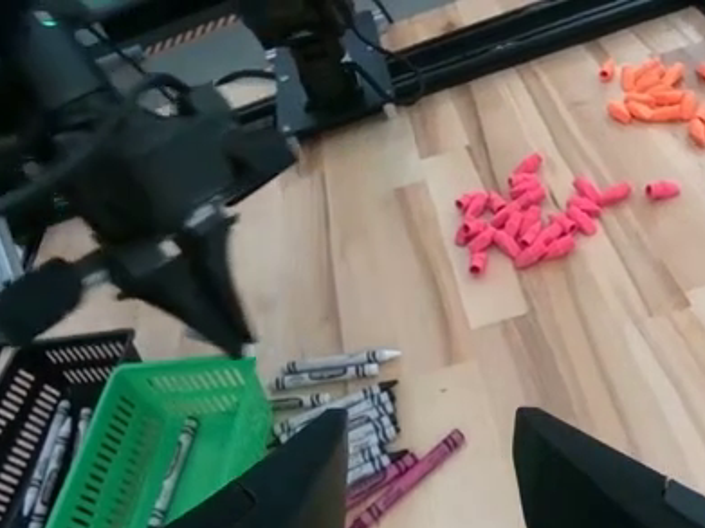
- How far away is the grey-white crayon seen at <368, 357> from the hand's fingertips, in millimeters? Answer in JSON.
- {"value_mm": 302}
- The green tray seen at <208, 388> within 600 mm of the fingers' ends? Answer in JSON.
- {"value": true}
